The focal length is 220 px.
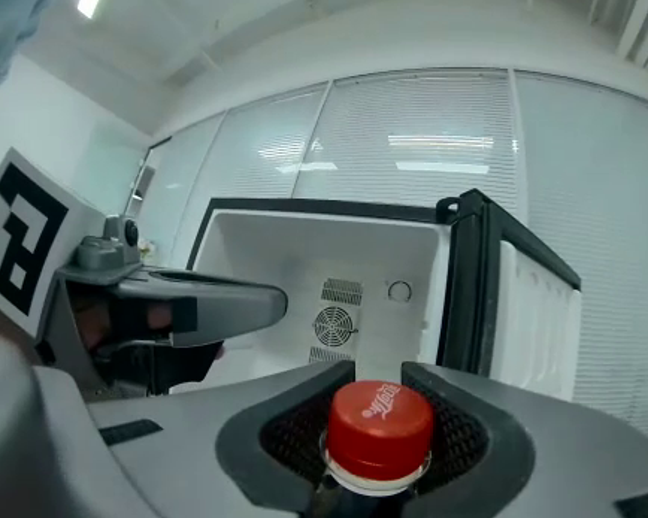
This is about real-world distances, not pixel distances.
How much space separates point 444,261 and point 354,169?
949mm

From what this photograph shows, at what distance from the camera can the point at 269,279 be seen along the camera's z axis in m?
0.50

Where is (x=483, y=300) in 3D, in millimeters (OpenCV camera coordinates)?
(135, 38, 161)

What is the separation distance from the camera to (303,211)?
0.988 ft

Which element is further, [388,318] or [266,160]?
[266,160]

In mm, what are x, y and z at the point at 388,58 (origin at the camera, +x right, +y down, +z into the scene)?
(349, -1315, 1134)

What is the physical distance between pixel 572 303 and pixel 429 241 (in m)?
0.36

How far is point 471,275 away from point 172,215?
2200 mm

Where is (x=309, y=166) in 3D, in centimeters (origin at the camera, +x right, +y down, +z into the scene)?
(-9.0, -50.1, 119.6)

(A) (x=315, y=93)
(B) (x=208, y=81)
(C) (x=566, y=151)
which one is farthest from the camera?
(B) (x=208, y=81)

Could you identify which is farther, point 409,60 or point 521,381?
point 409,60

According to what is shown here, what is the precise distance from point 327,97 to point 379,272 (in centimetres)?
137.2

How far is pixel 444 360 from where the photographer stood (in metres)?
0.17

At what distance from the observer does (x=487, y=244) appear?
17.1 centimetres

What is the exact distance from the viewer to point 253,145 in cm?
150.1

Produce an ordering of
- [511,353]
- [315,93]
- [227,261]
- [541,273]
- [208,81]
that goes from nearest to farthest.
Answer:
[511,353]
[541,273]
[227,261]
[315,93]
[208,81]

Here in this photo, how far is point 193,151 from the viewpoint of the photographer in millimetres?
1943

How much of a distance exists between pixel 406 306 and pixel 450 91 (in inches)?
46.99

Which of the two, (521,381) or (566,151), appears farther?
(566,151)

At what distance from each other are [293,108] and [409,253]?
1.56 m

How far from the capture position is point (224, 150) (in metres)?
1.68

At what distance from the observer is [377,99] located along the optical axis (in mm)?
1101

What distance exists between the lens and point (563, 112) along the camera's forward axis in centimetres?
56.6
